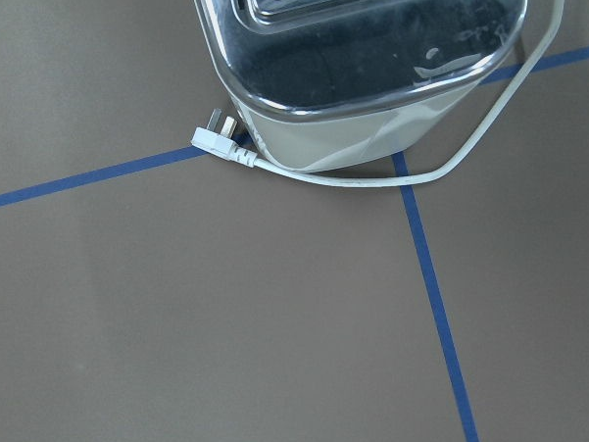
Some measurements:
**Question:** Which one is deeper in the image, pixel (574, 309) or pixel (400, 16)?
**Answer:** Pixel (574, 309)

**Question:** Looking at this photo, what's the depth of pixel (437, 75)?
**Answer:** Around 20.5 cm

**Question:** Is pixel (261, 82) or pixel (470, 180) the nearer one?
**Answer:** Pixel (261, 82)

